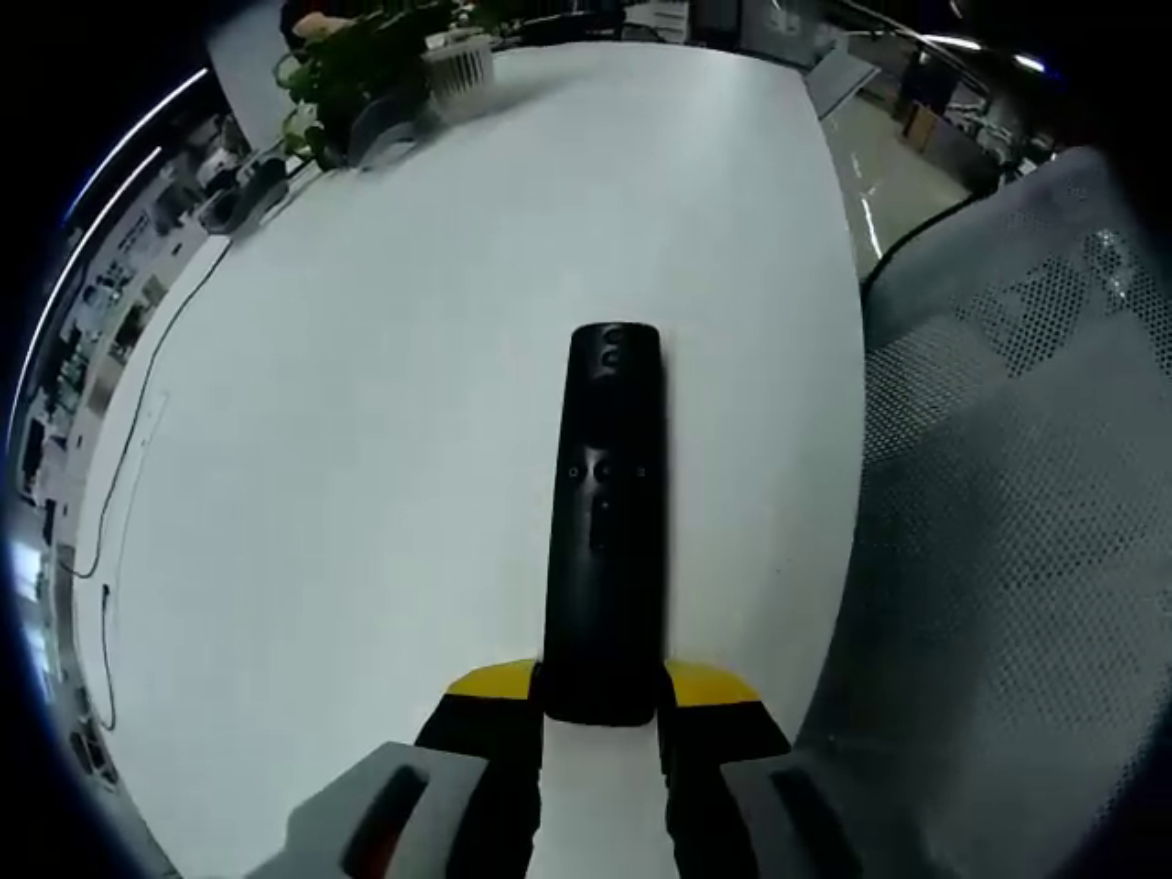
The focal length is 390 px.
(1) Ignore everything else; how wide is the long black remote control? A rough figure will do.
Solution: Approx. 4 cm
